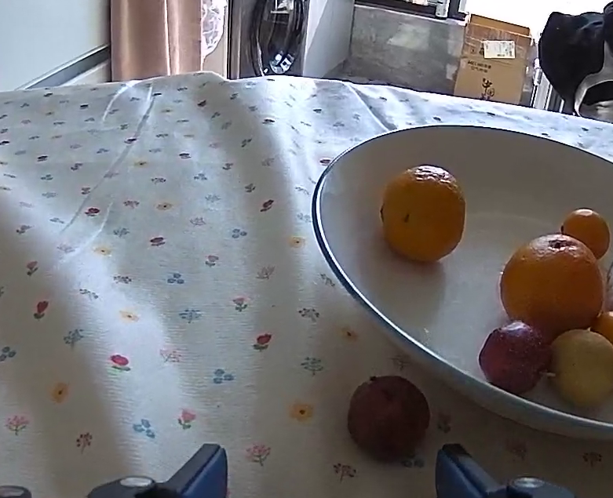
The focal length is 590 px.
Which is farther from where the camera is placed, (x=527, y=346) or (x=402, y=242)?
(x=402, y=242)

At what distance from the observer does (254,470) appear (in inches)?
6.57

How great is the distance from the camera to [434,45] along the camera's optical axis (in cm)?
265.0

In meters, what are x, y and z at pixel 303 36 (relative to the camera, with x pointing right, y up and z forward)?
(-0.017, 0.778, 2.036)

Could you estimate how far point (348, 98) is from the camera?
425mm

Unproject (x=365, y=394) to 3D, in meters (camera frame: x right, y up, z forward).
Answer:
(0.018, -0.044, 0.173)

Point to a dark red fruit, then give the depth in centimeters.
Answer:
[388,419], 16.8 centimeters

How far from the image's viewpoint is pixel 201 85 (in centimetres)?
43.0

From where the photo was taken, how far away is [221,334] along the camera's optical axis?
0.217 meters

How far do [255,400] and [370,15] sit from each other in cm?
275.1

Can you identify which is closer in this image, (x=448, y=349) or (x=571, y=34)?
(x=448, y=349)

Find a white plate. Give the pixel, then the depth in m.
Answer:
(365,172), 0.262 m

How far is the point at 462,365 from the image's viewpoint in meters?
0.201

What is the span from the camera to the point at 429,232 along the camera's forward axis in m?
0.236

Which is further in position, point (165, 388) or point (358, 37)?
point (358, 37)

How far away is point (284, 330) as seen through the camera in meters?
0.215

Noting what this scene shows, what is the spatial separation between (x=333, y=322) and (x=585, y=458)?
0.345ft

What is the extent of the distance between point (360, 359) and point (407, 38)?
8.966 feet

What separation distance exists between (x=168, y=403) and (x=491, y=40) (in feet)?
7.905
